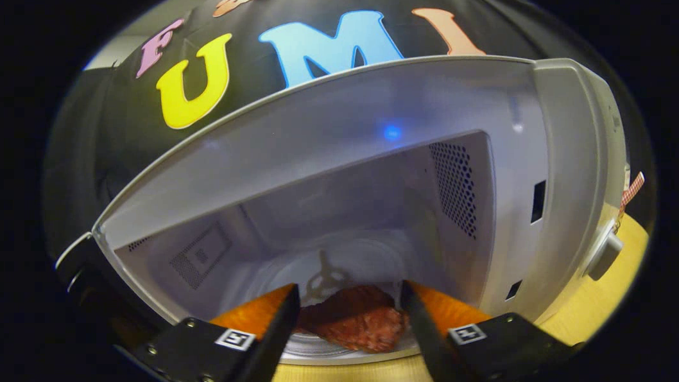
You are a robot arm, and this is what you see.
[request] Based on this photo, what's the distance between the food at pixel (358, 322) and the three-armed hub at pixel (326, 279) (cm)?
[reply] Somewhere around 9.6 centimeters.
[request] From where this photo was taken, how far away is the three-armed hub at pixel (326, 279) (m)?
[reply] Depth: 0.236 meters.
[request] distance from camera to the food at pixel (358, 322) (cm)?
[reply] That's 14.6 centimeters.
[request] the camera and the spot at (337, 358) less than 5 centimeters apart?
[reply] no
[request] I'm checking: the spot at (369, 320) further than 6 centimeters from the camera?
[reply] yes
